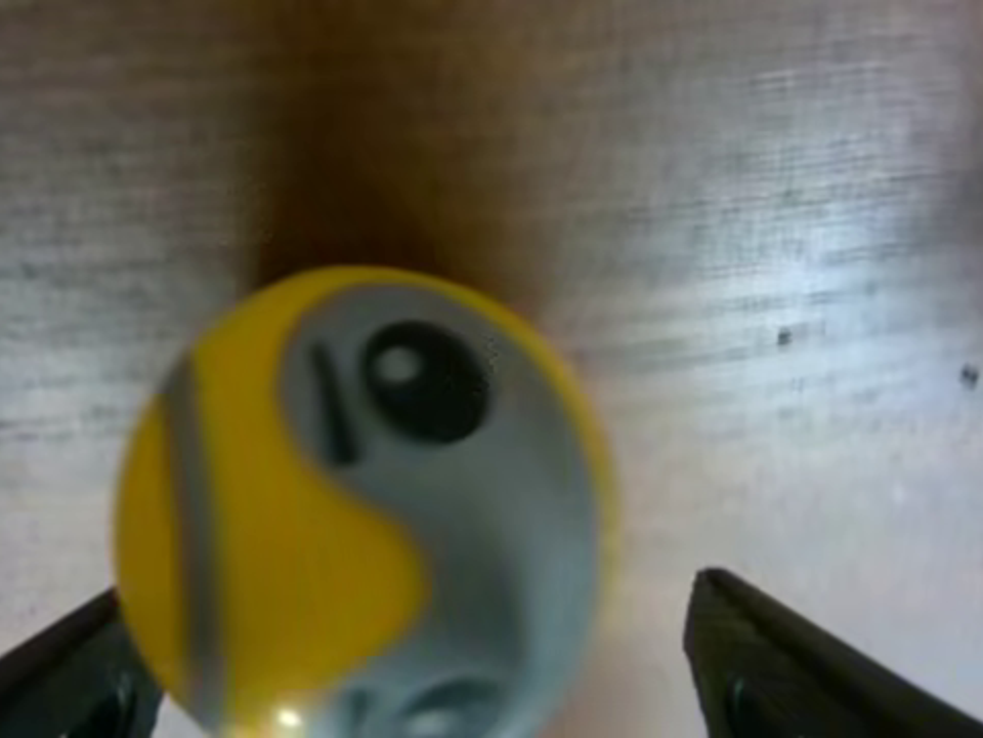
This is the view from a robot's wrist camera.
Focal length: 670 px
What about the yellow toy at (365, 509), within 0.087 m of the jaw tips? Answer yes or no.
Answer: yes
